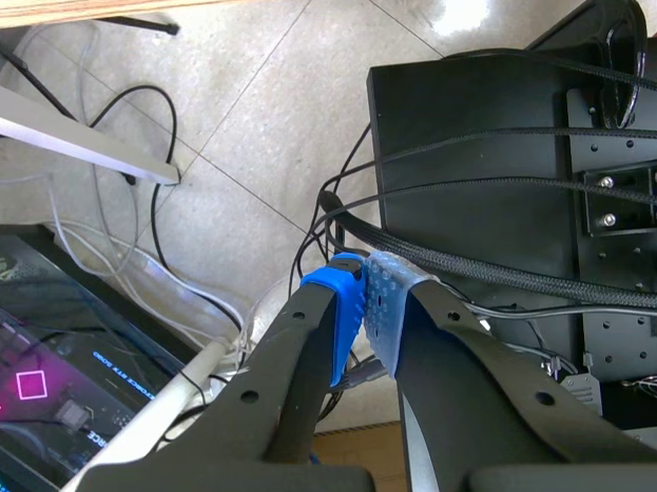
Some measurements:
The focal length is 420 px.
Operator: How far away does the floor at (245, 131) sit from the point where this was shot?
Robot: 81.6 centimeters
Operator: The computer case at (43, 384) closer than 200 centimeters to the lens?
Robot: yes
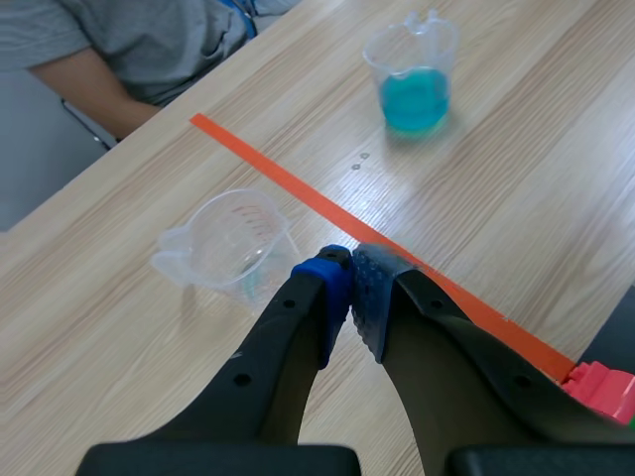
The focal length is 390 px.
Operator: How far away does the point at (164, 362) sit from the point where this was shot?
Robot: 37.5 centimeters
Operator: The point at (86, 19) closer than 100 centimeters to the lens?
Robot: yes
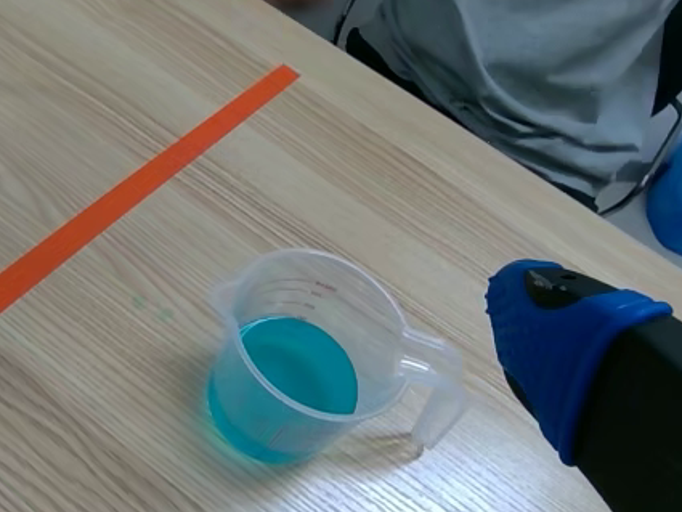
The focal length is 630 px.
Operator: How far away does the point at (167, 294) sit from the point where this was shot?
Robot: 37.7 centimeters
Operator: The point at (488, 34) closer than 100 centimeters to the lens?
Robot: yes
